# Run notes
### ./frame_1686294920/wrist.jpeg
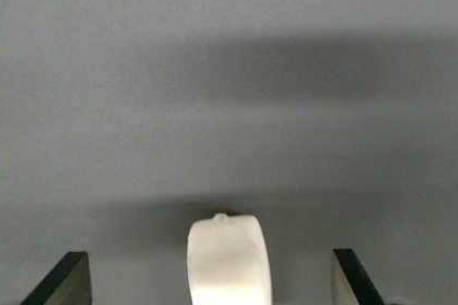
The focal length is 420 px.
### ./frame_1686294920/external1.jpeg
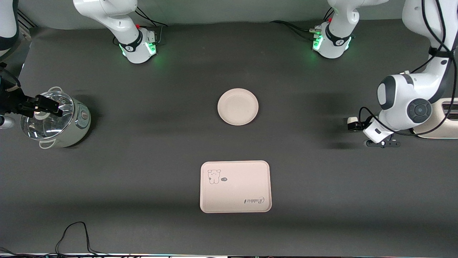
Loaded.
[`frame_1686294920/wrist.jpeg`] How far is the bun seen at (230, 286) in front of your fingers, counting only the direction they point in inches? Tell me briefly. I'd say 0.5 inches.
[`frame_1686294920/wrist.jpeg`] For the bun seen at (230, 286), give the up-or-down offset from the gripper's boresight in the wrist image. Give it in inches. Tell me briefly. Looks like 0.4 inches down.
